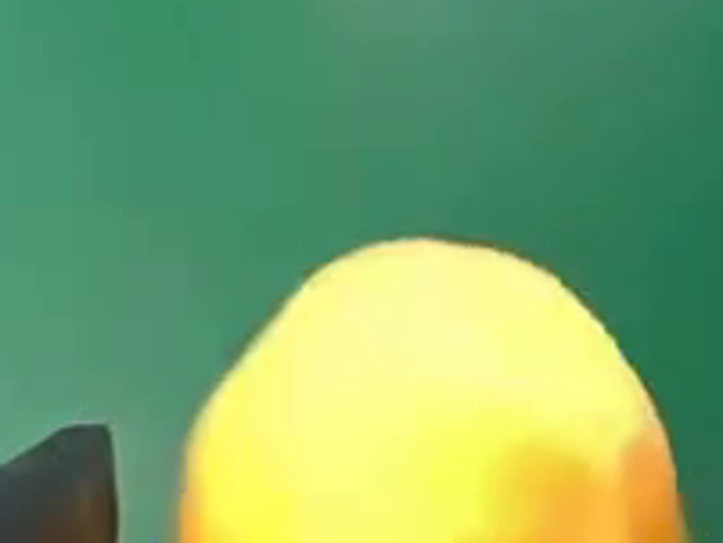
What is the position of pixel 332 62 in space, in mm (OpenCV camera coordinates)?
(-5, -31, 175)

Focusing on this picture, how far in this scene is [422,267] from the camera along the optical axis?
116mm

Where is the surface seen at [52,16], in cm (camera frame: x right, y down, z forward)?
(-4.7, -3.8, 17.4)

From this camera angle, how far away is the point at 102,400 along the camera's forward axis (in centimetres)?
14.8

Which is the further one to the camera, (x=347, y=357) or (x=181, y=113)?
(x=181, y=113)

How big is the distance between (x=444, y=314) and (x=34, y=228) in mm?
72

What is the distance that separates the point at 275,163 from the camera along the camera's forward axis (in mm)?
166

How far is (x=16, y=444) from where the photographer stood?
0.144 meters

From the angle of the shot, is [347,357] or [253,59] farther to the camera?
[253,59]

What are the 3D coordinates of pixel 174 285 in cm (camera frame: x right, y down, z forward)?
(-2.5, 0.2, 15.6)

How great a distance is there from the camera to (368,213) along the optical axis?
16.4 centimetres

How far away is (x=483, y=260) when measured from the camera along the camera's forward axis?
0.118 metres

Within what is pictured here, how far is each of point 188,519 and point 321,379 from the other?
0.063ft

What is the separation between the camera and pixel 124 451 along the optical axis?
0.145 meters

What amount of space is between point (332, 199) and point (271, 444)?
64 millimetres

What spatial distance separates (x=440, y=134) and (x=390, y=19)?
2.2 cm

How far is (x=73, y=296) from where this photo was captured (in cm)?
15.4

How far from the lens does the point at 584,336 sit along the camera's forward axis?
113 millimetres

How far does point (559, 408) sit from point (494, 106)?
0.079 m

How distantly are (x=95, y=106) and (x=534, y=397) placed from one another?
0.090 meters
